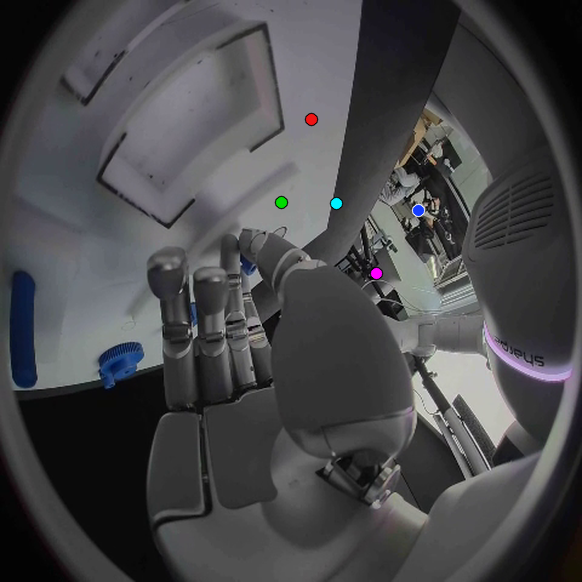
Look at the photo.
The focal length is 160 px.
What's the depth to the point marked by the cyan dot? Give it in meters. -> 0.22
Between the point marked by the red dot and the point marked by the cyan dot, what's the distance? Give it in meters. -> 0.14
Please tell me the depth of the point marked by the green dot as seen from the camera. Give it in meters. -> 0.13
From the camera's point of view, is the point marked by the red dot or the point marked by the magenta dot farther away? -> point marked by the magenta dot
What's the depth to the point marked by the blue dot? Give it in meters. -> 2.05
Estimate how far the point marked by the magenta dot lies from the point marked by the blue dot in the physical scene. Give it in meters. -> 1.76
